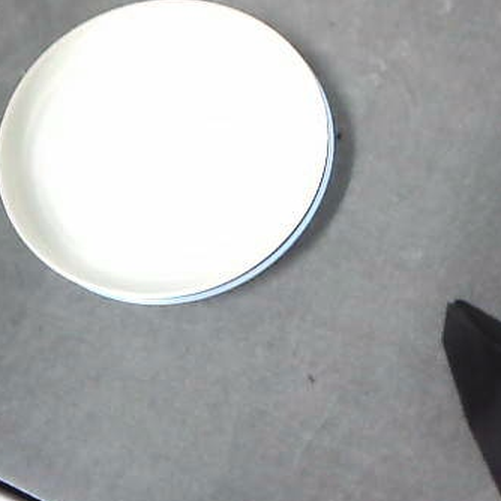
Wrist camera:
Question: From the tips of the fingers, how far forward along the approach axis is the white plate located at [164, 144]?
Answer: 31.2cm

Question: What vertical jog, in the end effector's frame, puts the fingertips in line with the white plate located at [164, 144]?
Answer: 7.8cm down

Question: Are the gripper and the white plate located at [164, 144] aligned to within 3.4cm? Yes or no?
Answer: No

